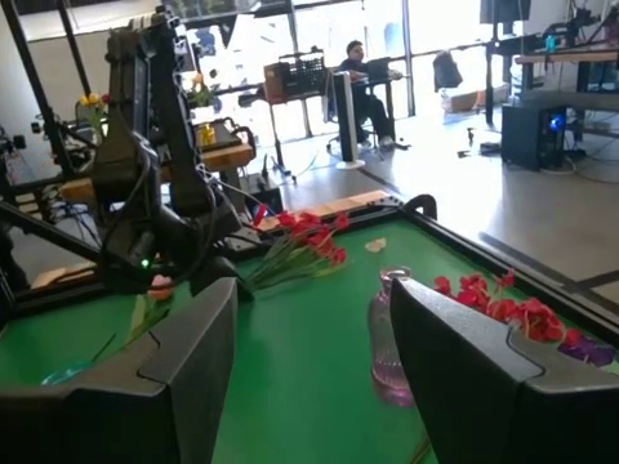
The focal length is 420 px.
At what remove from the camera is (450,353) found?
0.078m

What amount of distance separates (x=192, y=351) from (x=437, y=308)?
0.049 metres

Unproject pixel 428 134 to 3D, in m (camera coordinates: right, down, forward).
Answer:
(1.042, -0.857, 3.719)

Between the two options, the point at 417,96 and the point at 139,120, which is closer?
the point at 139,120

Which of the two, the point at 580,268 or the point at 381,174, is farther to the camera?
the point at 381,174

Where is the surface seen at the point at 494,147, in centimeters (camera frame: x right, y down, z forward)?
(151.3, -69.4, 349.5)

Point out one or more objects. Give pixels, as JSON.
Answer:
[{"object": "pink vase", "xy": [387, 338]}]

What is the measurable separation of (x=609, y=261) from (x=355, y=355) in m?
1.989

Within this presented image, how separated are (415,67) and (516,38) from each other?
2.498 ft

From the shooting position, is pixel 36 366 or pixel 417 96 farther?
pixel 417 96

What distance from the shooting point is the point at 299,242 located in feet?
2.080

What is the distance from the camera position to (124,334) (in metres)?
0.514

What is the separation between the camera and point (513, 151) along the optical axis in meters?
3.309

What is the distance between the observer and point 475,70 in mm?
3389

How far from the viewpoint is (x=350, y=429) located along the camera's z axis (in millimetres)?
359

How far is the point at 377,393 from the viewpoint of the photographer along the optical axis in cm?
39.1

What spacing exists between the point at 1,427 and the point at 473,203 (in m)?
2.844

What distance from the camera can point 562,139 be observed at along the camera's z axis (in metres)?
3.147
